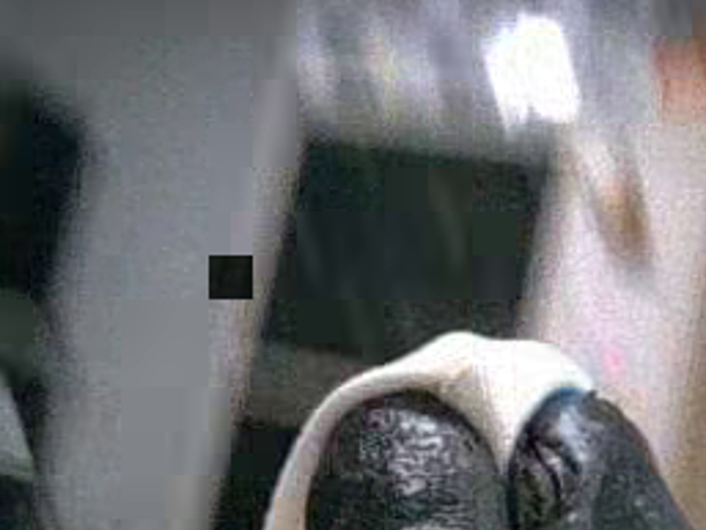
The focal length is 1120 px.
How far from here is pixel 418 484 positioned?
74mm

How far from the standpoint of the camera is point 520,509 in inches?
3.07

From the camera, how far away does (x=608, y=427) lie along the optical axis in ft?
0.274

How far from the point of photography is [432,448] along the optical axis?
0.078 metres

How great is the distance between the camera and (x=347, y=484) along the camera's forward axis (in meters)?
0.076

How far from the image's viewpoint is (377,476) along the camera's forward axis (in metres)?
0.075

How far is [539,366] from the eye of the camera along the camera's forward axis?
0.298ft
